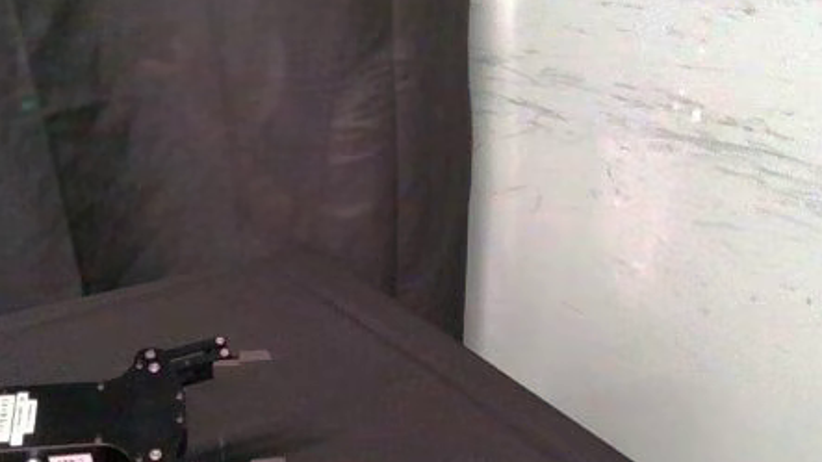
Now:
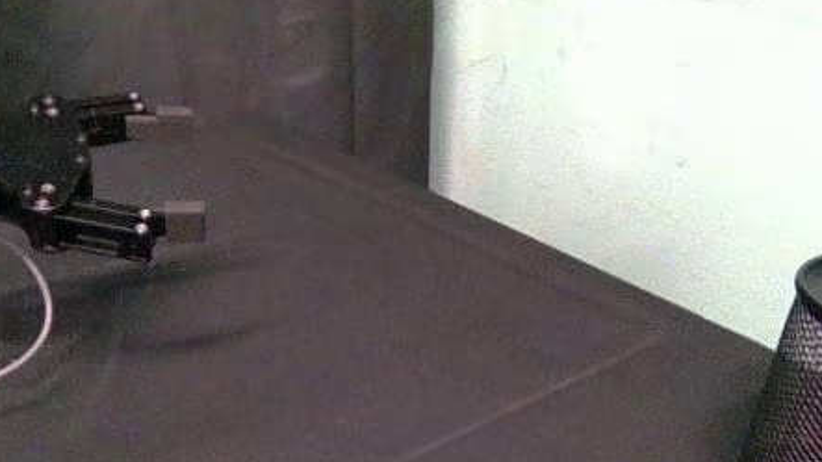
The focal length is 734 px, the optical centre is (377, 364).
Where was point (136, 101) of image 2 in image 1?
[222, 346]
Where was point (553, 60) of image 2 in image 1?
[585, 199]
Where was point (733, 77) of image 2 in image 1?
[754, 243]
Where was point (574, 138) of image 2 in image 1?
[604, 271]
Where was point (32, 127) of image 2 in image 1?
[139, 386]
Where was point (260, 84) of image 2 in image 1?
[311, 219]
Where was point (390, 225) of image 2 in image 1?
[434, 395]
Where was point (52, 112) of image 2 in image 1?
[154, 367]
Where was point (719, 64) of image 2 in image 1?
[740, 229]
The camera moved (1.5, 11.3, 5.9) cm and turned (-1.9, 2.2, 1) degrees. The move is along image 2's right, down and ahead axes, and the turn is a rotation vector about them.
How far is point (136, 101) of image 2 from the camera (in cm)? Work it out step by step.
Same point in image 1: (222, 346)
Lens distortion: small
With the camera's turn undone = (222, 346) rotated by (1.9, -2.2, -1) degrees = (192, 324)
Shift in y = 324 - 101 = 223 px
Pixels from centre = 324 - 364 = -40 px
Depth = (focal length * move down - pixels from centre * move ahead) / shift = (734 * 11.3 - (-40) * 5.9) / 223 = (8294.2 - (-236)) / 223 = 8530.2 / 223 = 38.3 cm
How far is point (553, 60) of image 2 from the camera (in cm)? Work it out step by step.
Same point in image 1: (585, 199)
Lens distortion: small
With the camera's turn undone = (585, 199) rotated by (1.9, -2.2, -1) degrees = (553, 172)
Shift in y = 172 - 60 = 112 px
Pixels from centre = 172 - 364 = -192 px
Depth = (focal length * move down - pixels from centre * move ahead) / shift = (734 * 11.3 - (-192) * 5.9) / 112 = (8294.2 - (-1132.8)) / 112 = 9427 / 112 = 84.2 cm
